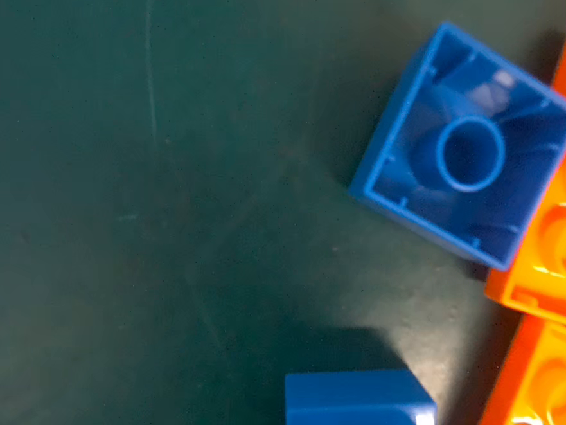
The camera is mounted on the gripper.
1. Tell me how far into the scene pixel <204, 364> sits, measured from the camera.
about 10.2 cm
2. What's the z-distance of pixel <70, 371> from the camera?
about 10.3 cm
3. What's the depth of pixel <269, 33> in this frame?
about 9.8 cm
4. Checking: how far is pixel <394, 346> from my camera right now?
about 10.2 cm
5. what's the real distance pixel <204, 364> to pixel <269, 33>
about 7.1 cm
